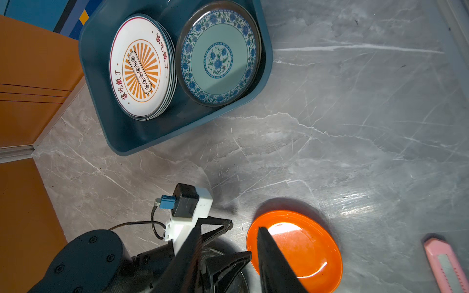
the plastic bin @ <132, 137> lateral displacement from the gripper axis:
Left: 0.213m
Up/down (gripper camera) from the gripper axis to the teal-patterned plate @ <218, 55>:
Up
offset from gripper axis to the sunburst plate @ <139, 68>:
Left: 0.176m; up: 0.061m
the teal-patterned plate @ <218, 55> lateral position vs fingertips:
Left: 0.014m
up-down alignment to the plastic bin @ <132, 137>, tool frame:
Down: 0.070m
